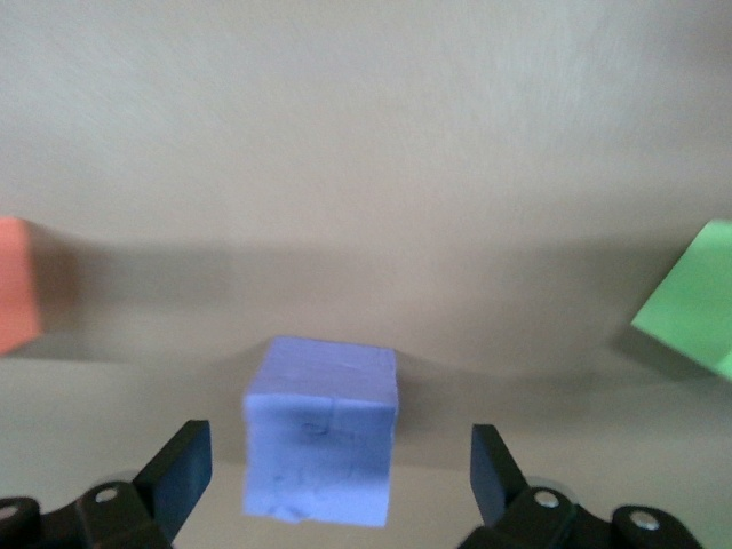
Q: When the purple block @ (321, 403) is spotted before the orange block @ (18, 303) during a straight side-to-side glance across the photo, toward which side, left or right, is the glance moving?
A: left
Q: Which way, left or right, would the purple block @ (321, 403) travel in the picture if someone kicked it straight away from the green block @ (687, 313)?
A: left
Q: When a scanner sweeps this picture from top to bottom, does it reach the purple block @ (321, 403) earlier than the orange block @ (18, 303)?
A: no
